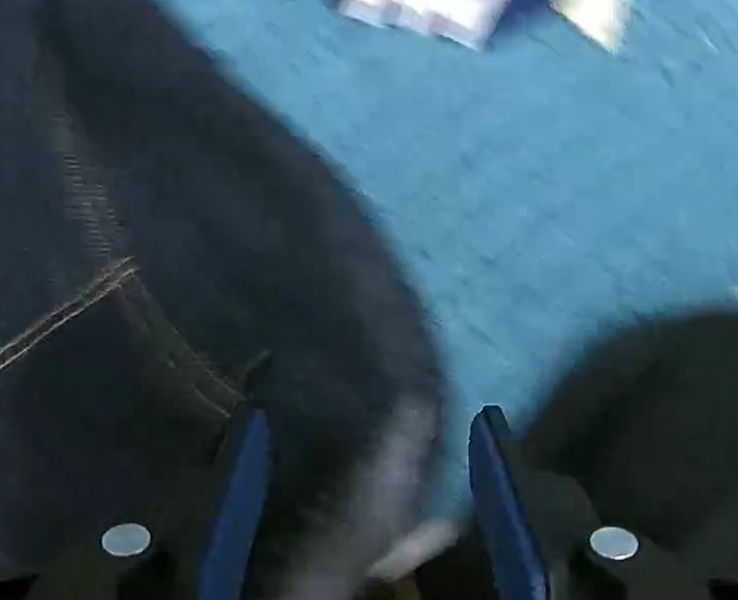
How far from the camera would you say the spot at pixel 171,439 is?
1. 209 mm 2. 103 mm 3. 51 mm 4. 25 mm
1.
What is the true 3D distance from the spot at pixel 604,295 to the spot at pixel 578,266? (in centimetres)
1.5 cm
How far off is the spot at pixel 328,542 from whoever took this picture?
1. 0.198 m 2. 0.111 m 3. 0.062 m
1.
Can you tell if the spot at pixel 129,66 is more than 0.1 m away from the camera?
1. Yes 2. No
1.
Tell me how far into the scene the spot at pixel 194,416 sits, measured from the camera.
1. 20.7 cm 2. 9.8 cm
1.
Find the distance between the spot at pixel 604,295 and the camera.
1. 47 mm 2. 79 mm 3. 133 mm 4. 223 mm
4.
